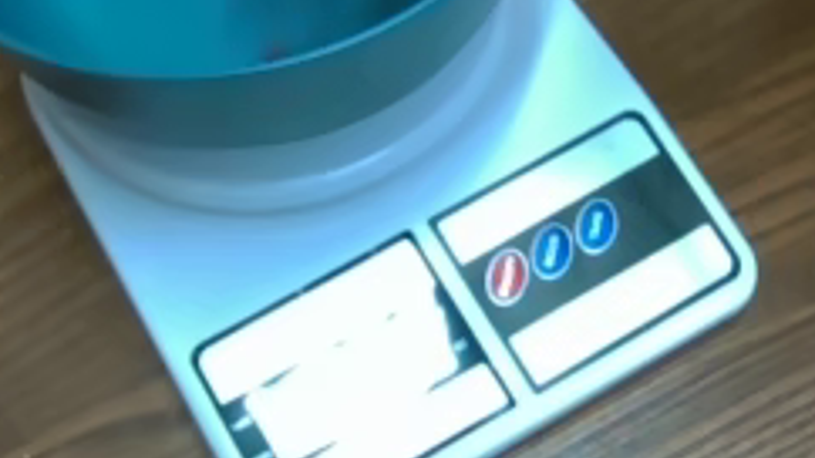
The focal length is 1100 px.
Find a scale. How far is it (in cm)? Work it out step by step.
Location: (409, 277)
Edges: (150, 333), (624, 69)
Size in the image = √((624 − 150)² + (333 − 69)²) = 543 px
Actual size ≈ 15.1 cm
Distance from the camera = focal length × actual size ÷ size in the image = 1100 × 15.1 ÷ 543 = 30.6 cm
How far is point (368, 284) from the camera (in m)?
0.292
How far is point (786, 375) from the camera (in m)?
0.302
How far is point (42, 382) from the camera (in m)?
0.308
